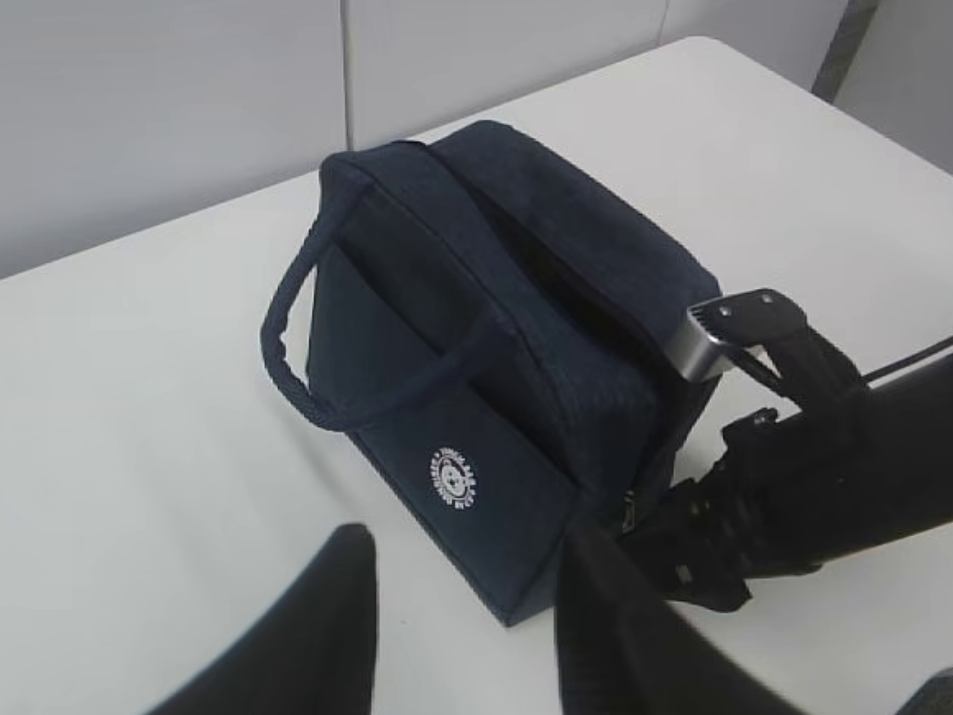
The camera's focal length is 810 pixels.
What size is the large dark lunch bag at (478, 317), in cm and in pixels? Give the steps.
Real size: about 23.5 cm
Edge pixels: (325, 162), (655, 497)
Apparent size = sqrt((655 - 325)^2 + (497 - 162)^2) = 470 px
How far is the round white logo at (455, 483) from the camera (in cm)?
42.4
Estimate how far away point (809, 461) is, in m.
0.332
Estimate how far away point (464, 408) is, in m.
0.388
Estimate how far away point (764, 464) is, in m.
0.347
